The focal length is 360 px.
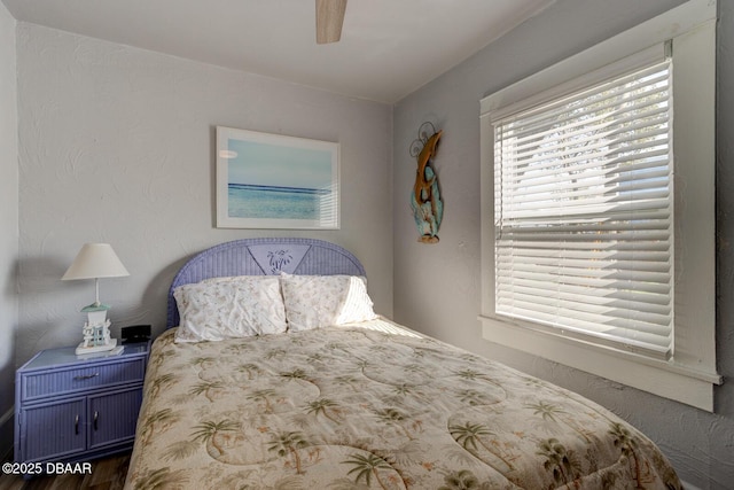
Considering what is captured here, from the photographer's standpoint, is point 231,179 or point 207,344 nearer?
point 207,344

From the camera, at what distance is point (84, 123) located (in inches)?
91.7

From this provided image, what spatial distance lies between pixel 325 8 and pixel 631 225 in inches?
62.8

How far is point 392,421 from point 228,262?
1.93m

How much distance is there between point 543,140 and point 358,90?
167 cm

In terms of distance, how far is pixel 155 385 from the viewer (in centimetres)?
151

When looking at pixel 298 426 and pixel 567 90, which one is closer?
pixel 298 426

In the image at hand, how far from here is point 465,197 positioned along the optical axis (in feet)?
8.48

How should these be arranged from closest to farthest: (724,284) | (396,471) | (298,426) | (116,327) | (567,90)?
1. (396,471)
2. (298,426)
3. (724,284)
4. (567,90)
5. (116,327)

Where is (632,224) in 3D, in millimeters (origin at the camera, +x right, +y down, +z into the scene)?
(1169, -91, 1604)

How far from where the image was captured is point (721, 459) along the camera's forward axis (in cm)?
140

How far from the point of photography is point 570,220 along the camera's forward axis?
1.88 metres

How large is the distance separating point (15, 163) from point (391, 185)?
8.62 ft

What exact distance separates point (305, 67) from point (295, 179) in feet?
2.75

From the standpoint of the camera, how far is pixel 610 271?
170 cm

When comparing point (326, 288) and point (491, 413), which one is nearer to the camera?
point (491, 413)

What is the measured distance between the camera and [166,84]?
255 centimetres

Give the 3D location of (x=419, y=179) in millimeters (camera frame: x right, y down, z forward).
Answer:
(424, -531, 2959)

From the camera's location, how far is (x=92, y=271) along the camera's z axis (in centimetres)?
207

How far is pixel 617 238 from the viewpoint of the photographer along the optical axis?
1.67m

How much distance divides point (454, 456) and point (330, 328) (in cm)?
152

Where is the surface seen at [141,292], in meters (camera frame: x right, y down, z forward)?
(-1.54, 0.32, 2.48)

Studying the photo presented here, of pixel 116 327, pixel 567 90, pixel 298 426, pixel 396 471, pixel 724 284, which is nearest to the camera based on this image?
pixel 396 471
